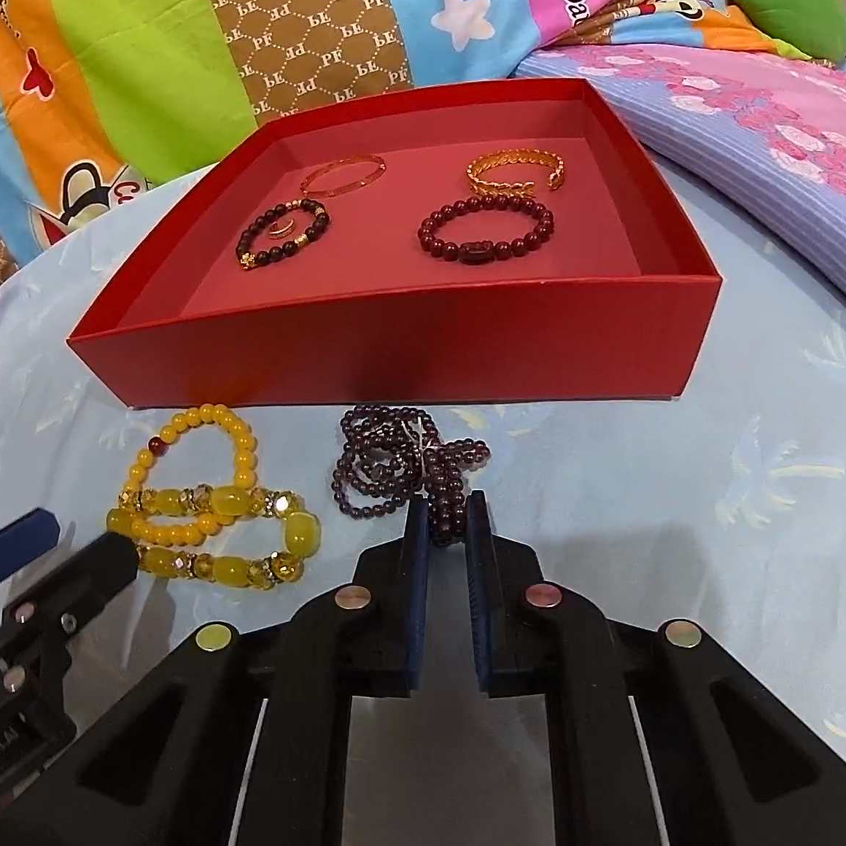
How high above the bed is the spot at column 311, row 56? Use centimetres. roughly 8.6 cm
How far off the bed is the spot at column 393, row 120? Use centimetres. roughly 2.7 cm
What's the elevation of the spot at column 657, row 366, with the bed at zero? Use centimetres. roughly 1.8 cm
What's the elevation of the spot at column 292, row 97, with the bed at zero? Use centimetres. roughly 5.4 cm
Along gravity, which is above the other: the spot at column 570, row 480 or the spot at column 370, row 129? the spot at column 370, row 129
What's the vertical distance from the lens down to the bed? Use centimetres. roughly 12.1 cm
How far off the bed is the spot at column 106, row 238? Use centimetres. roughly 1.5 cm
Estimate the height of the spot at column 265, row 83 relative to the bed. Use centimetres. roughly 7.5 cm
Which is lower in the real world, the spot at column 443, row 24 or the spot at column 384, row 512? the spot at column 384, row 512
